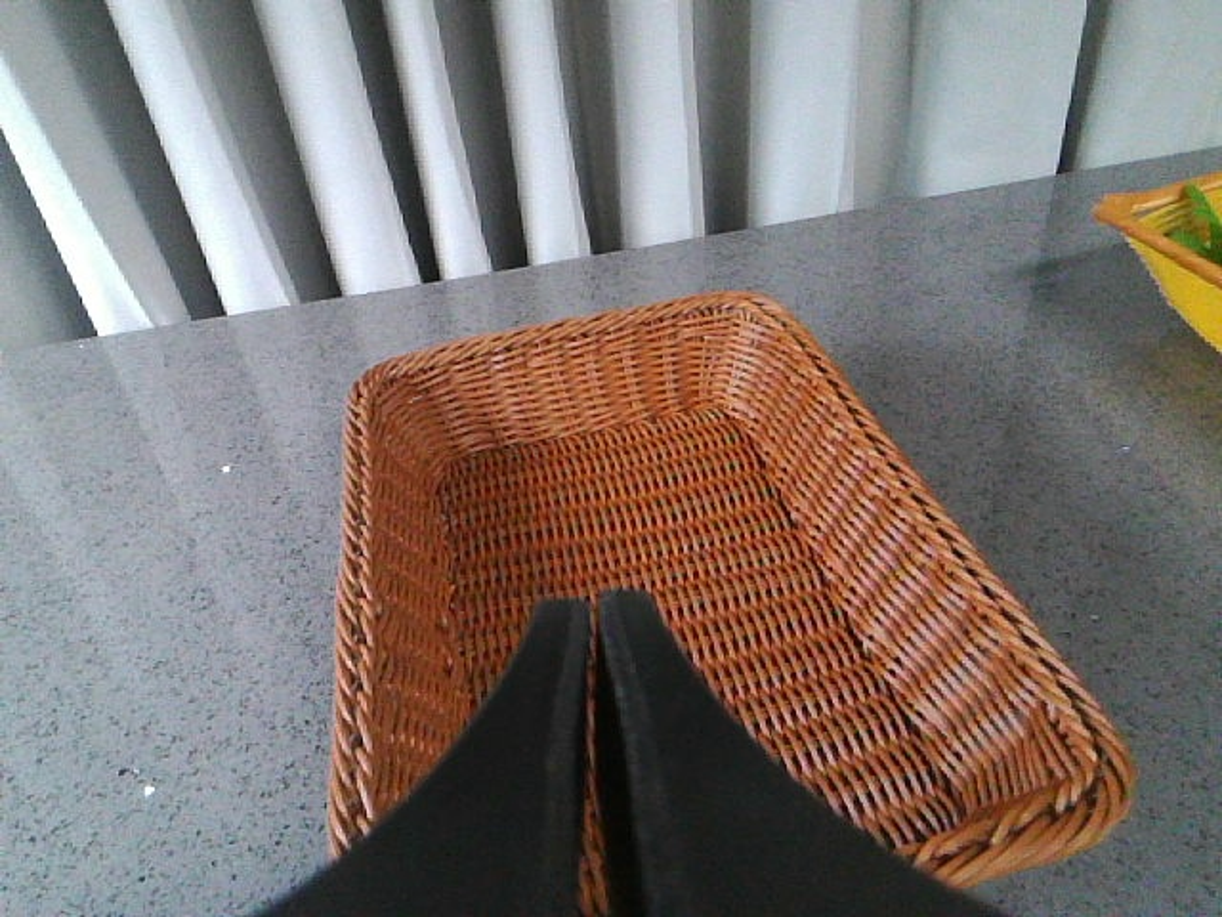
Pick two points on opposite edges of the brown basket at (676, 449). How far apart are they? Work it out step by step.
Physical span ≈ 25.4 cm
Edges: (343, 561), (1012, 597)
Span in the image = √((1012 - 343)² + (597 - 561)²) = 670 px
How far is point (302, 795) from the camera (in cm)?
37.0
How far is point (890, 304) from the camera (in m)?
0.63
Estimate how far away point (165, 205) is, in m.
0.68
